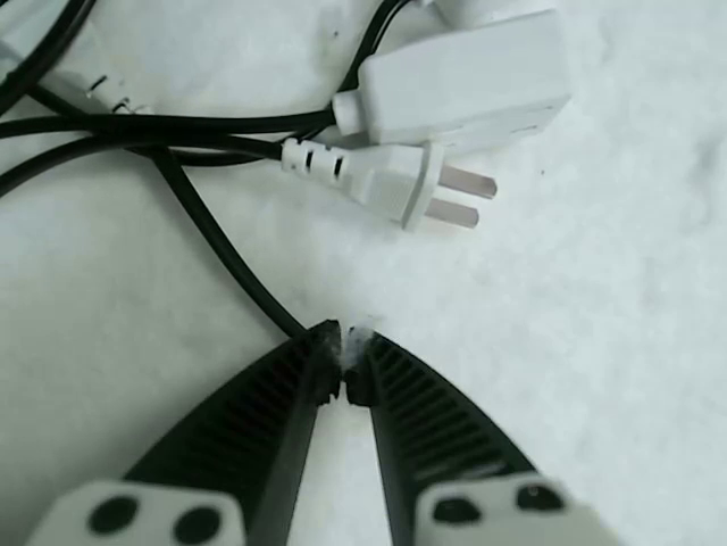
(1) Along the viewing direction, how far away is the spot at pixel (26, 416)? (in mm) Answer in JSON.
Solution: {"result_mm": 130}
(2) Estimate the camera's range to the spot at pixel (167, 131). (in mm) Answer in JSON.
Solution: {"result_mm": 133}
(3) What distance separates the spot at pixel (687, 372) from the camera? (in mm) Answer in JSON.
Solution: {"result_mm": 145}
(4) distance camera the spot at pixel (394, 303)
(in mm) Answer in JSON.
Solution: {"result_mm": 140}
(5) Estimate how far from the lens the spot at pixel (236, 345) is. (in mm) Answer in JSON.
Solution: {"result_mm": 136}
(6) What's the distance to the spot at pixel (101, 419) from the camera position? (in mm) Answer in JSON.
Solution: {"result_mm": 131}
